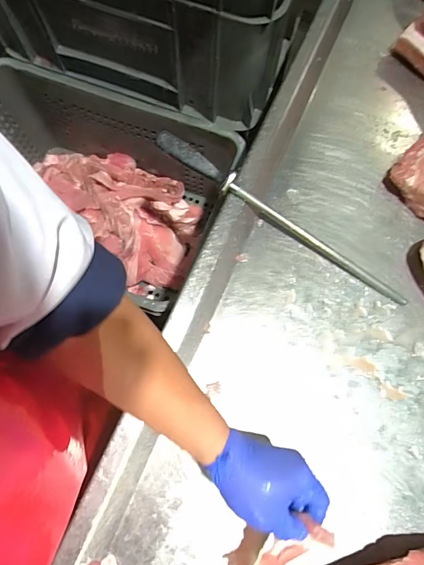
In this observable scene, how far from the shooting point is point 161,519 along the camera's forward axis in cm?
42.2

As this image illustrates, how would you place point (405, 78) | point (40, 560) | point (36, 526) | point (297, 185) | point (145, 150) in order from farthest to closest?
point (145, 150), point (405, 78), point (297, 185), point (40, 560), point (36, 526)

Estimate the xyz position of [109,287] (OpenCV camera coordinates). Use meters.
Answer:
(-0.083, 0.004, 0.296)

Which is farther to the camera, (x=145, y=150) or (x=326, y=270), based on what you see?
(x=145, y=150)

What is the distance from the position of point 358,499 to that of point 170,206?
2.141 feet

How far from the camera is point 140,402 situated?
332 millimetres

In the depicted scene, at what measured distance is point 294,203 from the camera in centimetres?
55.0

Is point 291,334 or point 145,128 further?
point 145,128

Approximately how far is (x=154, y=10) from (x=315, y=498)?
630 mm

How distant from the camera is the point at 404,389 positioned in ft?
1.593

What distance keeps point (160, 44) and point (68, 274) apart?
47.4cm

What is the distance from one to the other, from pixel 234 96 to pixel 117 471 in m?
0.589

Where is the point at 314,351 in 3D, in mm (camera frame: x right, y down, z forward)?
(138, 93, 492)

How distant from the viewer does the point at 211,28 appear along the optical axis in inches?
20.04

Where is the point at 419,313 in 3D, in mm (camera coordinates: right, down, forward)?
(295, 44, 519)

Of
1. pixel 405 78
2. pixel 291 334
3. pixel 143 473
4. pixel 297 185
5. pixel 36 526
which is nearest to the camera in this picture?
pixel 36 526

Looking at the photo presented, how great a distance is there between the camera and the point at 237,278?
0.511 m

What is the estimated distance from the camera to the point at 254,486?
0.335m

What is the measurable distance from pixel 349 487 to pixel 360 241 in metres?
0.329

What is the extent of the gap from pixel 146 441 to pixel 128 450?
24 mm

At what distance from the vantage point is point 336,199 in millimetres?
562

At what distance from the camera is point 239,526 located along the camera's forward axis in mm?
423

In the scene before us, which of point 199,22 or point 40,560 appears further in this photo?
point 199,22
